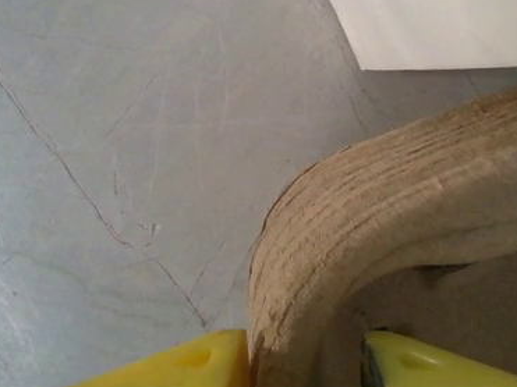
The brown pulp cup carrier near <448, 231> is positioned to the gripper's right.
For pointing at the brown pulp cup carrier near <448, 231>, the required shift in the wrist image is up.
